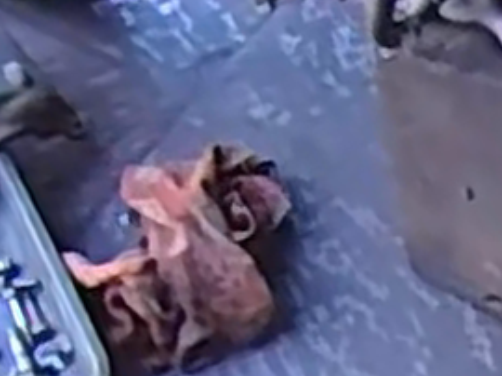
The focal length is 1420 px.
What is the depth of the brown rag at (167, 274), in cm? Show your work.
Endpoints: (269, 160), (118, 351)
Real size ≈ 15.8 cm
Size in pixels = √((269 - 118)² + (351 - 160)²) = 243 px
Depth = focal length · real size / size in pixels = 1420 · 15.8 / 243 = 92.3 cm
